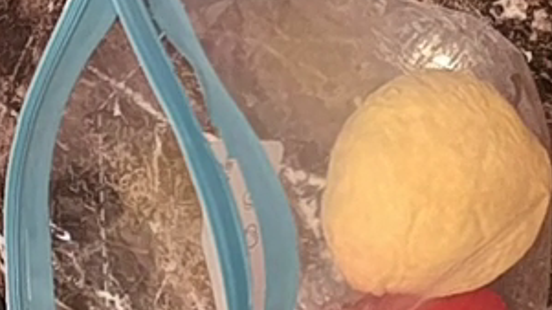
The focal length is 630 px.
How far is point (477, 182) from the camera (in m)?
0.172
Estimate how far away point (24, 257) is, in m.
0.152
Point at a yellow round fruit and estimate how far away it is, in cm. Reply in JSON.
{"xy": [441, 178], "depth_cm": 17.3}
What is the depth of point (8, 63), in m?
0.481
